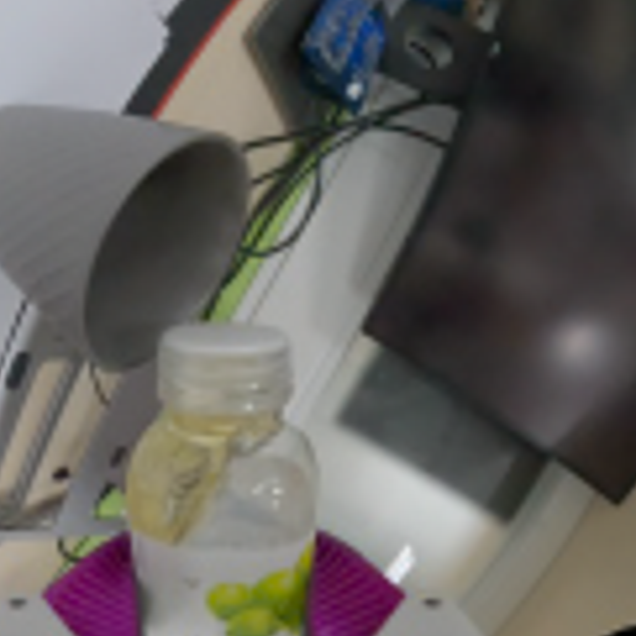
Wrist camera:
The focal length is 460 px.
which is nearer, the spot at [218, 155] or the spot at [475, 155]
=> The spot at [218, 155].
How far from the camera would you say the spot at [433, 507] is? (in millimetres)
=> 434 millimetres.
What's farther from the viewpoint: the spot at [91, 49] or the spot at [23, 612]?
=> The spot at [91, 49].
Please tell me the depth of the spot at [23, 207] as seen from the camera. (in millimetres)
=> 106 millimetres.
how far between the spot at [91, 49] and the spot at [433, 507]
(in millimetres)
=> 469 millimetres.
